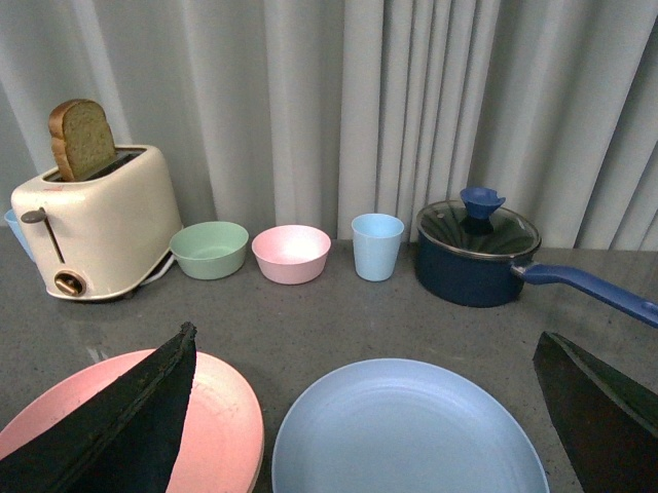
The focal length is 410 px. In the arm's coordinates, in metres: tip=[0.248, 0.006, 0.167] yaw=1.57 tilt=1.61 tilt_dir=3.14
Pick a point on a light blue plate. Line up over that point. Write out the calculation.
Light blue plate: pixel (382, 425)
Where the gripper would land: below the picture
Offset right in the picture ≈ 0.037 m
Offset up in the picture ≈ 0.192 m
Picture right, in the arm's axes = (cos(yaw), sin(yaw)) = (cos(1.57), sin(1.57)) = (0.001, 1.000)
Picture up, in the arm's axes = (-sin(yaw), cos(yaw)) = (-1.000, 0.001)
Move = offset right × picture right + offset up × picture up = 0.037 × (0.001, 1.000) + 0.192 × (-1.000, 0.001) = (-0.192, 0.037) m
New position = tip + move = (0.248, 0.006) + (-0.192, 0.037) = (0.056, 0.043) m
Distance to move = √((-0.192)² + 0.037²) = 0.196 m
Lined up to begin with (within 0.02 m)? 0.196 ≥ 0.02, so no
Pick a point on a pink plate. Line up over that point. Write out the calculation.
Pink plate: pixel (220, 456)
Where the gripper would land: below the picture
Offset right in the picture ≈ -0.111 m
Offset up in the picture ≈ 0.156 m
Picture right, in the arm's axes = (cos(yaw), sin(yaw)) = (cos(1.57), sin(1.57)) = (0.001, 1.000)
Picture up, in the arm's axes = (-sin(yaw), cos(yaw)) = (-1.000, 0.001)
Move = offset right × picture right + offset up × picture up = -0.111 × (0.001, 1.000) + 0.156 × (-1.000, 0.001) = (-0.156, -0.111) m
New position = tip + move = (0.248, 0.006) + (-0.156, -0.111) = (0.092, -0.105) m
Distance to move = √((-0.156)² + (-0.111)²) = 0.191 m
Lined up to begin with (within 0.02 m)? 0.191 ≥ 0.02, so no
